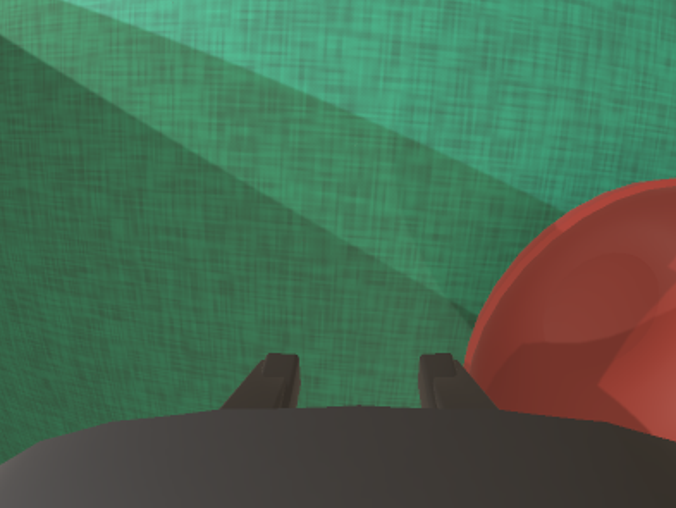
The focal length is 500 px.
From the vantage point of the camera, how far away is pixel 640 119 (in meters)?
0.203

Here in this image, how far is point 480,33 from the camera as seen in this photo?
196 millimetres

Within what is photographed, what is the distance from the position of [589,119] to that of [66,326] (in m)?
0.313

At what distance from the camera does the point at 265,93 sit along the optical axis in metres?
0.214

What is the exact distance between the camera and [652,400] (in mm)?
242

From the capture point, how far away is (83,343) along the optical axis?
0.917 feet

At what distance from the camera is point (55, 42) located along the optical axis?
0.210 meters

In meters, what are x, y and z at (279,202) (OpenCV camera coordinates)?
(-0.028, -0.024, 0.234)

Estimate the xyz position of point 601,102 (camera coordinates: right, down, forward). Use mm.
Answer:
(123, -68, 202)

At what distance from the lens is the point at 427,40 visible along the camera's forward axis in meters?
0.200

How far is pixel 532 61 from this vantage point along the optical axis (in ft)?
0.652
